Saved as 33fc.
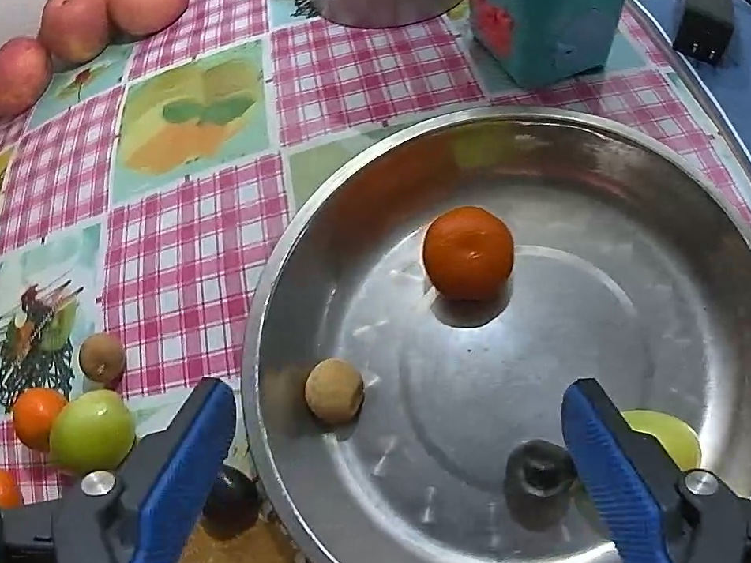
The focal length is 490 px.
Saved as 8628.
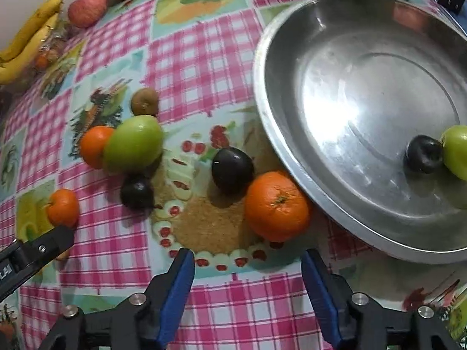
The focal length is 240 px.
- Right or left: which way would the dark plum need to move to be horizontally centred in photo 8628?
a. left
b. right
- a
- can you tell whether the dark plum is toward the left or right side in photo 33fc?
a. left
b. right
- a
